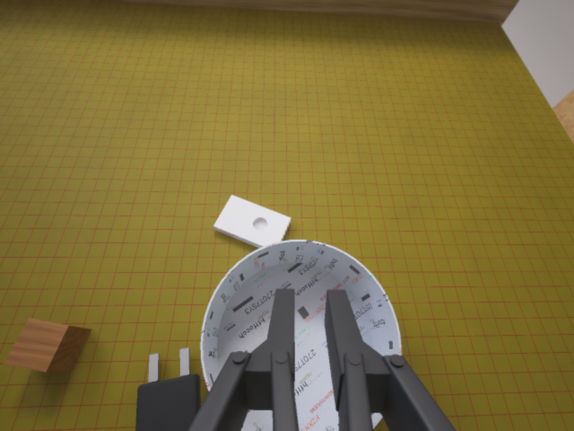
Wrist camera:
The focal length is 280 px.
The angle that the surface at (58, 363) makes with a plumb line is 0°.
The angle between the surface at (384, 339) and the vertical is 1°.
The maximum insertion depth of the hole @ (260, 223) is 0.5cm.
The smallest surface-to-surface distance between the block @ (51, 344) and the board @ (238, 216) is 12.3cm.
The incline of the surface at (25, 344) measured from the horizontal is 0°.
